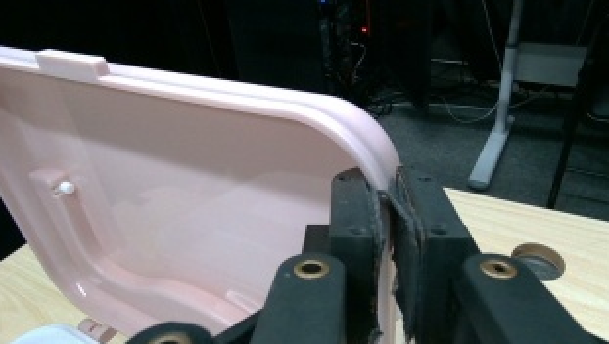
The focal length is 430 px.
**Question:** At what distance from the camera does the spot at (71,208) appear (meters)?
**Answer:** Roughly 0.23 m from the viewpoint.

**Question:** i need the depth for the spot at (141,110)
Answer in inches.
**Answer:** The spot at (141,110) sits about 7 in away.

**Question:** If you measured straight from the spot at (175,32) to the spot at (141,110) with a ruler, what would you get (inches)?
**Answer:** It's about 54 in.

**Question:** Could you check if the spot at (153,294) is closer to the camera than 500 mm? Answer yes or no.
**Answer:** yes

